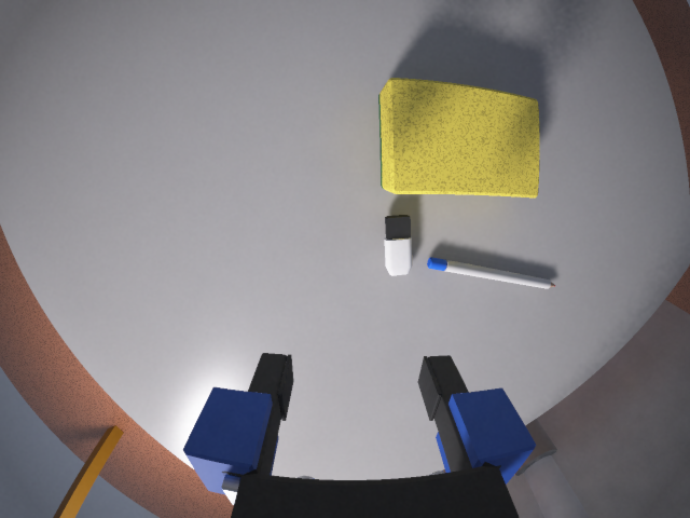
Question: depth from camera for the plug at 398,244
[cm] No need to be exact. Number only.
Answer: 20

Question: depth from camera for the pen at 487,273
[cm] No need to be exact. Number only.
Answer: 22

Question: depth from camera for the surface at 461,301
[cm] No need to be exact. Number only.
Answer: 23

